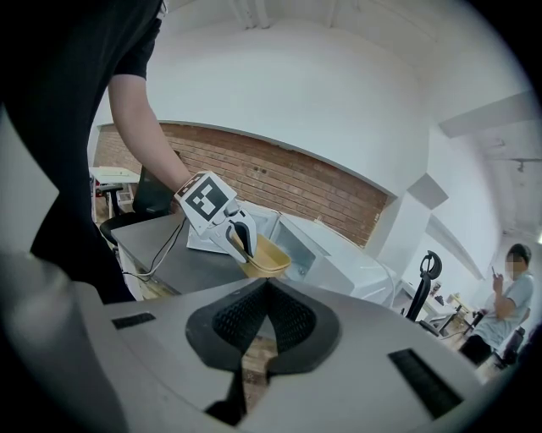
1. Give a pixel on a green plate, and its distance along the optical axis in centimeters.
I can't spot any green plate.
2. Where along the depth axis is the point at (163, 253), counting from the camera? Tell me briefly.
Relative to the camera, the point at (163, 253) sits at a depth of 39 cm.
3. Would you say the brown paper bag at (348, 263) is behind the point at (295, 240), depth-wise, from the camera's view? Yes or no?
No brown paper bag in view, so I can't say.
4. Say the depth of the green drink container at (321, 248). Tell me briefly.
There isn't a green drink container in this view.
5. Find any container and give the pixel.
(267, 258)
